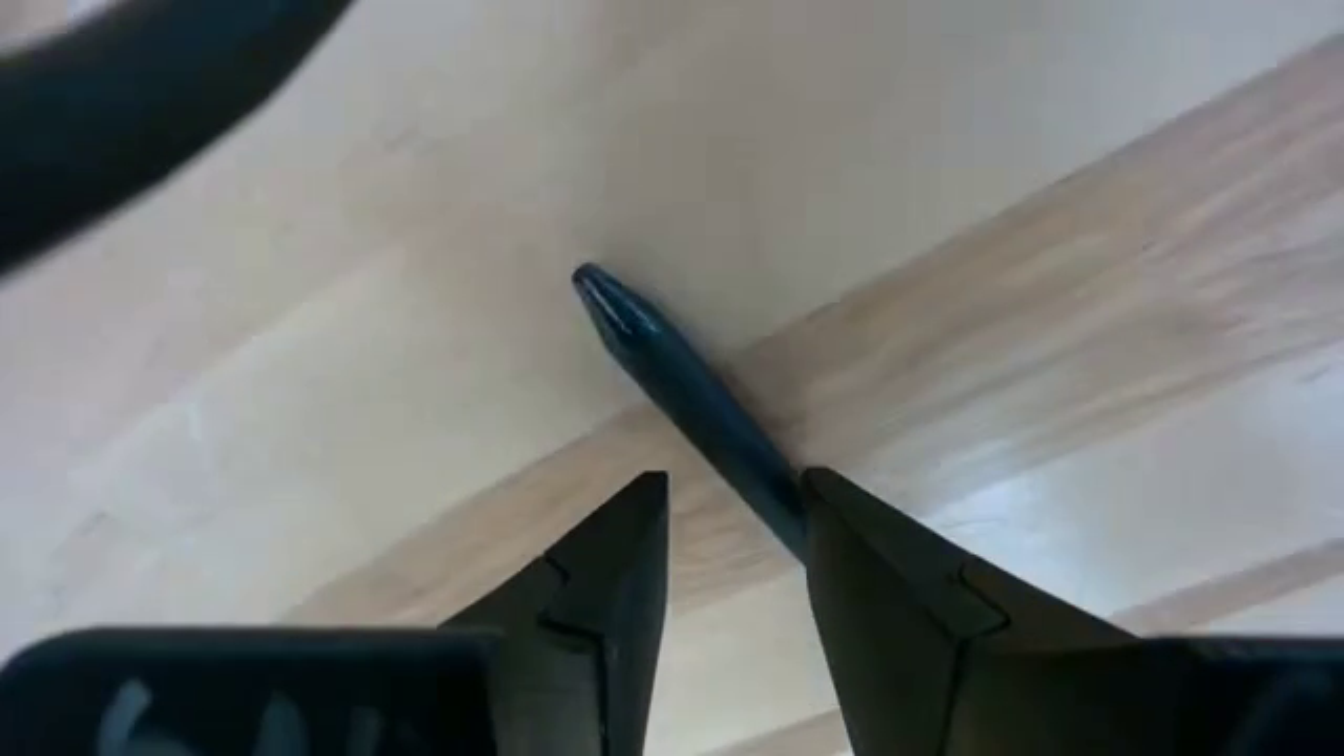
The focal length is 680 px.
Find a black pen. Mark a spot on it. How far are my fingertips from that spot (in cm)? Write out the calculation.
Where the fingertips would meet: pixel (739, 504), depth ≈ 11.0 cm
Black pen: pixel (694, 389), depth ≈ 10.3 cm
Forward = object depth − fingertip depth = 10.3 − 11.0 = -0.7 cm
Right of the fingertips ≈ -0.7 cm
Down from the fingertips ≈ -1.8 cm
Straight-line distance = √(forward² + right² + down²) = √((-0.7)² + (-0.7)² + (-1.8)²) = 2.1 cm
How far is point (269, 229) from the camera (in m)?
0.10
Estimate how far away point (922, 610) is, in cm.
6.5
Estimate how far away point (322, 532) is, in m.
0.13
